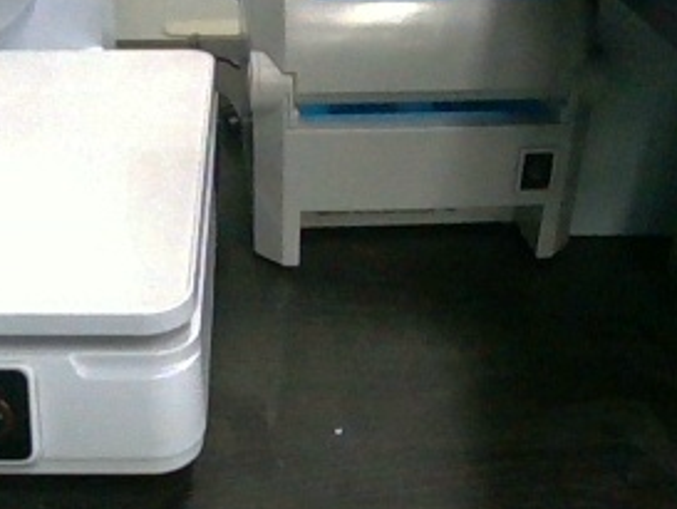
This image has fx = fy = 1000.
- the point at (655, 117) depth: 20.9 inches
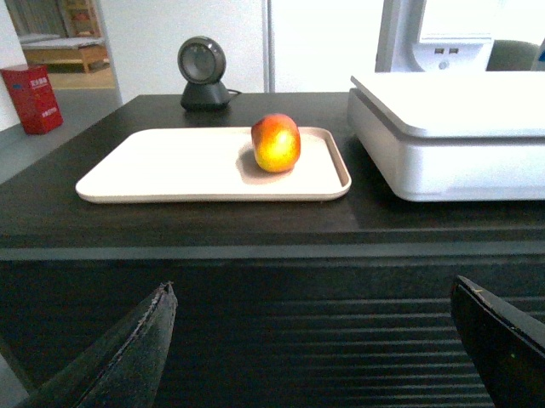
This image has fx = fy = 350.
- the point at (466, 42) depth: 21.8 inches
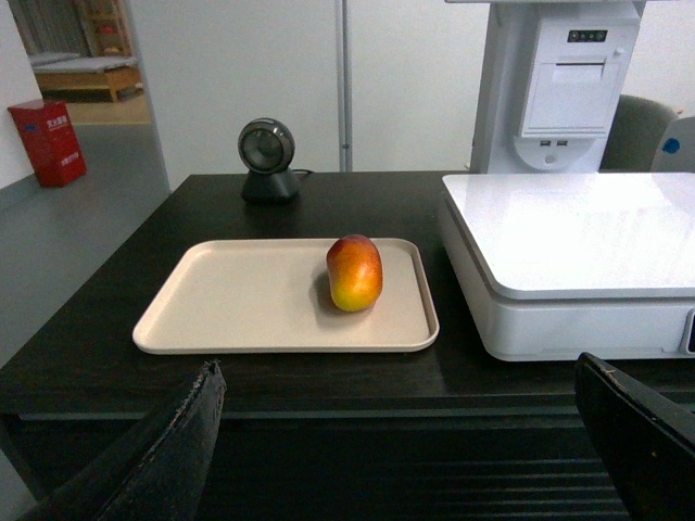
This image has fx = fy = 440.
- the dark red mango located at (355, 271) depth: 17.6 inches
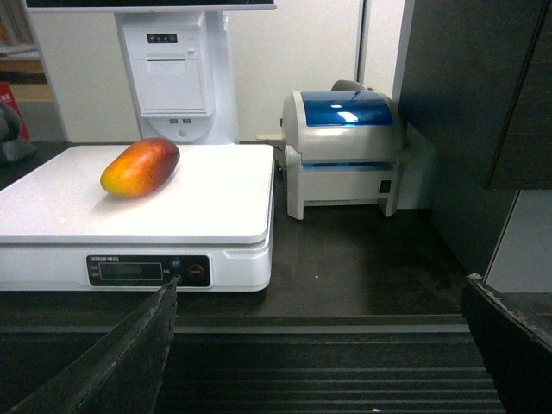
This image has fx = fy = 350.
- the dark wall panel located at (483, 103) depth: 10.8 inches
